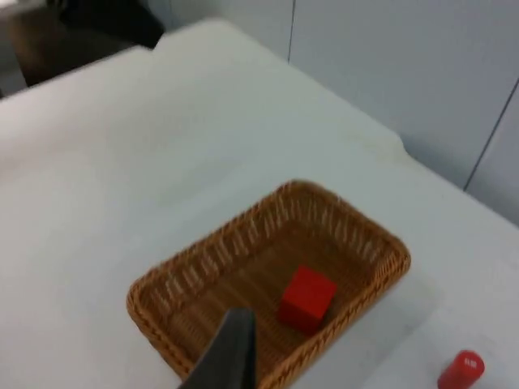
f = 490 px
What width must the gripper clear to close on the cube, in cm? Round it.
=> 5
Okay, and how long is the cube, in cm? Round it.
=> 7
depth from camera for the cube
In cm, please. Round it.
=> 54
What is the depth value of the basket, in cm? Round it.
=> 57
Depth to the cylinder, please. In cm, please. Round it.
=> 50
